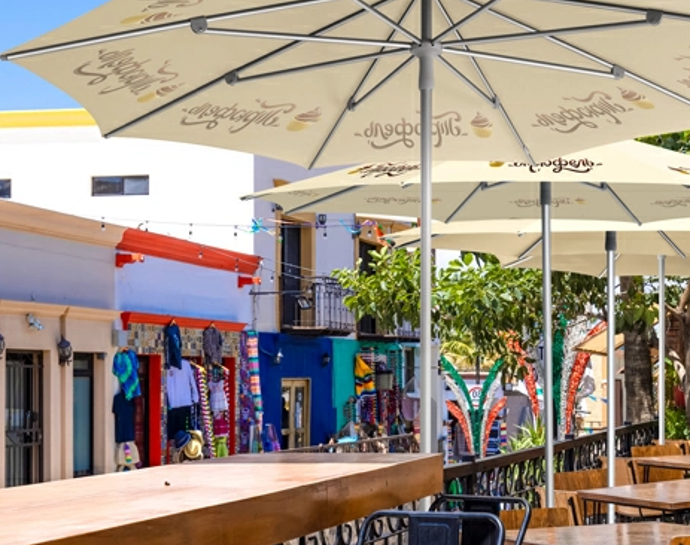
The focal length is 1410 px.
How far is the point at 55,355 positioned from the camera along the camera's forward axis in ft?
69.8

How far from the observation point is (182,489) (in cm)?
335

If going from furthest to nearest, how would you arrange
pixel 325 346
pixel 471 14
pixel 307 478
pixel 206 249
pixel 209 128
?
1. pixel 325 346
2. pixel 206 249
3. pixel 209 128
4. pixel 471 14
5. pixel 307 478

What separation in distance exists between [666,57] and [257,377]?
2325 centimetres

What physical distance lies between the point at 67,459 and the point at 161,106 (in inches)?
642

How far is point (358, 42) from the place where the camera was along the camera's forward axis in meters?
5.13

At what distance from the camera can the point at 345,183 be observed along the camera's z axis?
7364 mm

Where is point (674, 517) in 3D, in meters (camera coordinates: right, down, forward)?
(2.10, 1.56, 9.07)

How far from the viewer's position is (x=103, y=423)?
22483mm

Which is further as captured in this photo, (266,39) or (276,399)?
(276,399)

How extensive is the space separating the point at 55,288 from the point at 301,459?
17.4 m

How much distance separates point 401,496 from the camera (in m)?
4.21

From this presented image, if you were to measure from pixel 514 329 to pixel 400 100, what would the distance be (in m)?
11.1

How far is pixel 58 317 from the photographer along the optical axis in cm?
2131

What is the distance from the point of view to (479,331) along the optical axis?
16669 mm

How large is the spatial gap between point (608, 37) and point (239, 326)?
22.8 meters

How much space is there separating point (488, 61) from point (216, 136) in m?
1.20

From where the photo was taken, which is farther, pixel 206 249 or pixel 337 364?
pixel 337 364

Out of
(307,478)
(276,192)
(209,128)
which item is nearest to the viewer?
(307,478)

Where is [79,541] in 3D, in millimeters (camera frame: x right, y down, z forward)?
(-456, 462, 2420)

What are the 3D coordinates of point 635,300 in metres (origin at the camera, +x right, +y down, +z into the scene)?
(3.06, 0.29, 14.94)

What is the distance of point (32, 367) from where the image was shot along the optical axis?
20924 millimetres

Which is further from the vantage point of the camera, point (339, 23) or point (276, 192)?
point (276, 192)
